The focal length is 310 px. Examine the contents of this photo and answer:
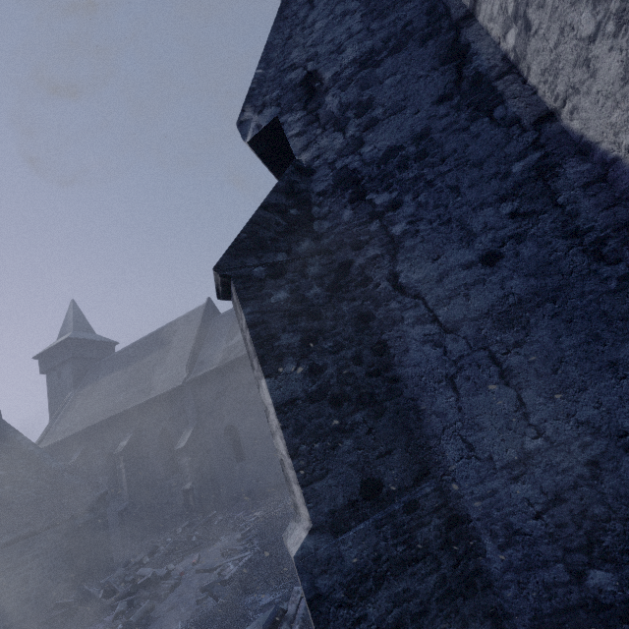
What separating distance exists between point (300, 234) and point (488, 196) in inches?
76.2

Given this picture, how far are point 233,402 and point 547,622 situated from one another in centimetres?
1591

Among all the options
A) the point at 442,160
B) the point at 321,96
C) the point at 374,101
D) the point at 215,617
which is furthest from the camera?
the point at 215,617

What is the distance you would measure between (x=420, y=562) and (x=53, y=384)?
32.0m

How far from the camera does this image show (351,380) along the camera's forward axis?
3.01 metres

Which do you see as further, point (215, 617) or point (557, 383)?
point (215, 617)

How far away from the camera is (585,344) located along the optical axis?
261 centimetres

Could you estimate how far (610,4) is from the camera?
204 cm

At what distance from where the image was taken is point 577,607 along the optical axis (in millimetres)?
2379

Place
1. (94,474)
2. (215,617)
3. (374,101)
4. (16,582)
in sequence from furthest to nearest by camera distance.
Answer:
(94,474) > (16,582) > (215,617) > (374,101)

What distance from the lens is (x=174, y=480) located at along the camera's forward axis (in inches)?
669

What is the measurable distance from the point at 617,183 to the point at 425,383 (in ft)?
7.67

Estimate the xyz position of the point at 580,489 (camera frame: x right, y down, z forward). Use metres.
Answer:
(2.10, 1.38, 2.48)

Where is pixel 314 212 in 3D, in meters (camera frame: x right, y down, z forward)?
(-0.01, -1.19, 3.68)

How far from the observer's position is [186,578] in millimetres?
9578

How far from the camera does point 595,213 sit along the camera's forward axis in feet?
8.96

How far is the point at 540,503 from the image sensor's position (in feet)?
8.39

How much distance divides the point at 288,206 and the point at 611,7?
2.82 m

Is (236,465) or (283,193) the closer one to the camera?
(283,193)

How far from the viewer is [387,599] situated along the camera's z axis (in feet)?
7.86

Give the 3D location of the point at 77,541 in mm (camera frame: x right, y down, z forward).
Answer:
(-9033, 8621, 11969)

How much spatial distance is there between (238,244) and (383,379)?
201cm

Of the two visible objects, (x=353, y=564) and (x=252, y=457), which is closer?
(x=353, y=564)
